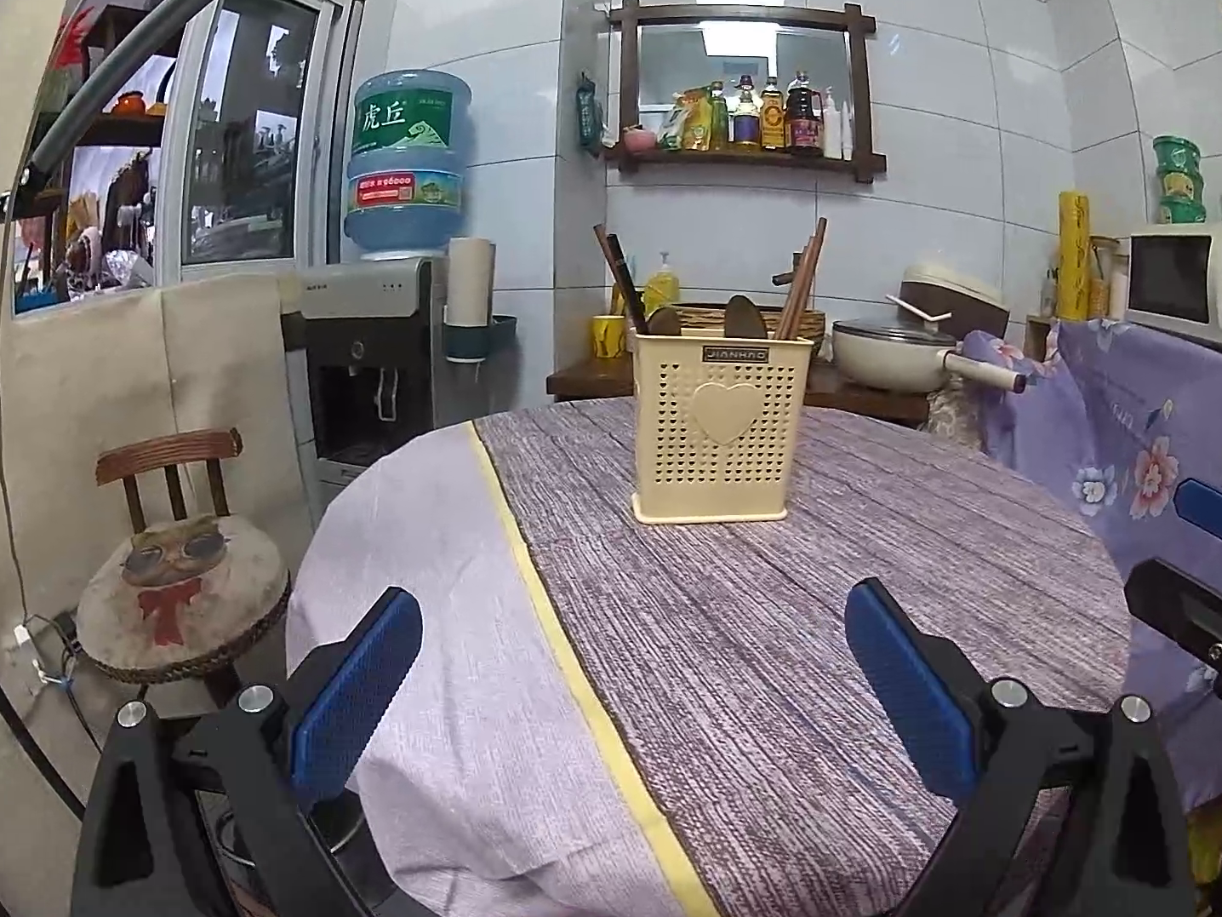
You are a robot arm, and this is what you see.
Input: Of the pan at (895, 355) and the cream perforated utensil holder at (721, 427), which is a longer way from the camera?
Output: the pan
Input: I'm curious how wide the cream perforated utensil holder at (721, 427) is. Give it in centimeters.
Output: roughly 13.2 cm
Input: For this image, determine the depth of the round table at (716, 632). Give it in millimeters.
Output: roughly 290 mm
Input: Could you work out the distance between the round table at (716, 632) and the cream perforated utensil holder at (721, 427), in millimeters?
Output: roughly 170 mm
